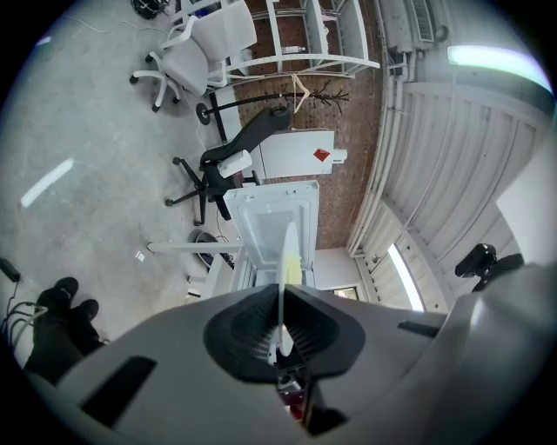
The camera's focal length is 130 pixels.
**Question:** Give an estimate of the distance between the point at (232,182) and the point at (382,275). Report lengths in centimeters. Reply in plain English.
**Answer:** The distance of the point at (232,182) from the point at (382,275) is about 321.6 centimeters.

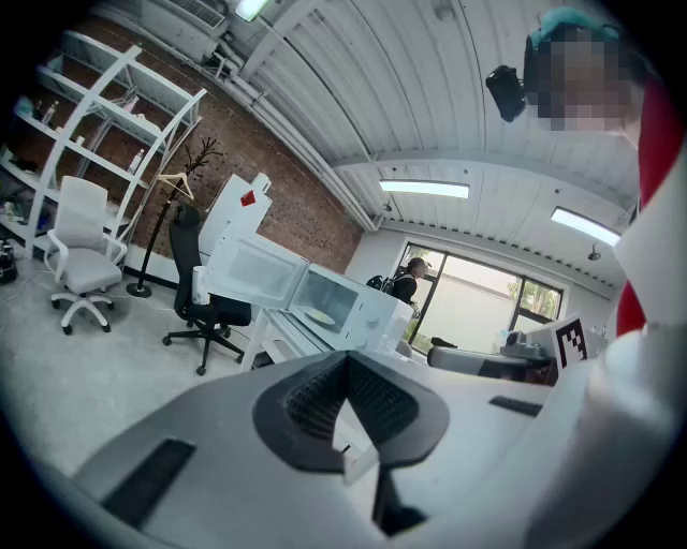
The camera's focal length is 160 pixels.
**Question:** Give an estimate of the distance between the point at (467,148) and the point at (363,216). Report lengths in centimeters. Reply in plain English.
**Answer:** The distance of the point at (467,148) from the point at (363,216) is about 224.1 centimeters.

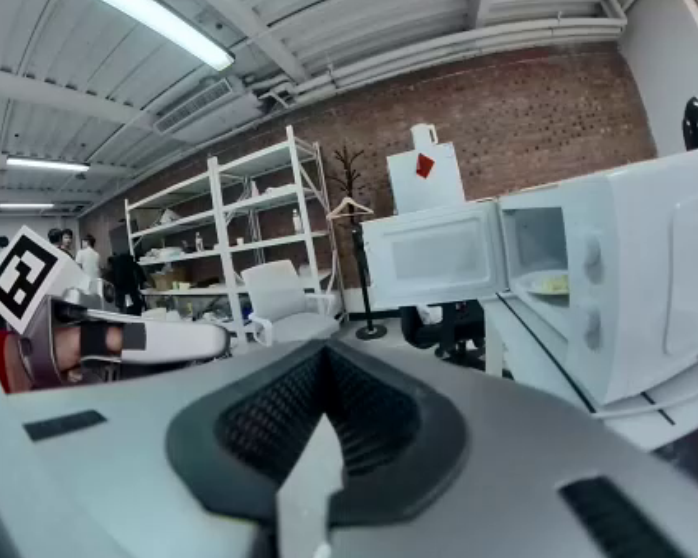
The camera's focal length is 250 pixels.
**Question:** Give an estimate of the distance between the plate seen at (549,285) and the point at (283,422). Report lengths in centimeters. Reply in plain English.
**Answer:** The distance of the plate seen at (549,285) from the point at (283,422) is about 50.7 centimeters.

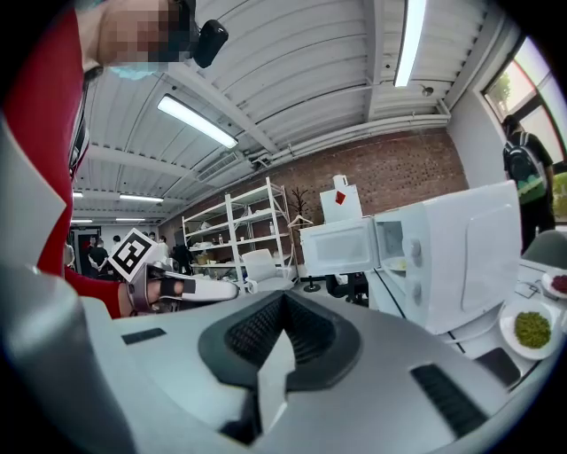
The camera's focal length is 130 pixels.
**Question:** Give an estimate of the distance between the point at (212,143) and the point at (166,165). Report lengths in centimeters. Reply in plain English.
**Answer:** The distance of the point at (212,143) from the point at (166,165) is about 113.7 centimeters.

